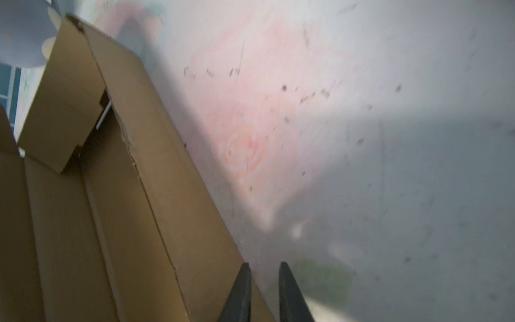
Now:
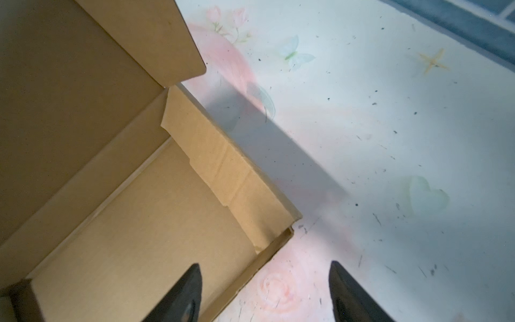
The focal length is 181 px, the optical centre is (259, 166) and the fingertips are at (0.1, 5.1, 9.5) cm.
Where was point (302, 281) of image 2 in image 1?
[258, 118]
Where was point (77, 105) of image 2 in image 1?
out of view
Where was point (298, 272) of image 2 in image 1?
[250, 114]
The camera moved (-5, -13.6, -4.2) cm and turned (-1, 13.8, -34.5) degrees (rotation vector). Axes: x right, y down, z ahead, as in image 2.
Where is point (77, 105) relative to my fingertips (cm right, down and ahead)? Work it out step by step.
Match in image 1: out of view, so can't triangulate
Depth ≈ 13.1 cm
Right of the camera ≈ -13.3 cm
Down from the camera ≈ -4.2 cm
Offset = (right, down, depth) − fingertips = (-13.3, -4.2, 13.1) − (0.1, 5.1, 9.5) = (-13.4, -9.3, 3.6) cm
Would the fingertips close on that exact spot? no
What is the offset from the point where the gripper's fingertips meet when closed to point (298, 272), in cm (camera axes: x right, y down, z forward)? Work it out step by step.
Match in image 1: (250, 114)
Lens distortion: small
With the camera's turn undone = (250, 114) rotated by (1, -13.8, 34.5) degrees = (241, 101)
Disparity in y = 101 − 272 = -171 px
Pixels from centre = 101 − 166 = -65 px
Depth = (focal length × move down − pixels from centre × move ahead) / disparity = (181 × (-13.6) − (-65) × (-4.2)) / (-171) = (-2461.6 − 273) / (-171) = -2734.6 / (-171) = 16.0 cm
Right of the camera ≈ 3.4 cm
Down from the camera ≈ 8.7 cm
Offset = (right, down, depth) − fingertips = (3.4, 8.7, 16.0) − (0.1, 5.1, 9.5) = (3.3, 3.6, 6.5) cm
Would the fingertips close on that exact spot? no
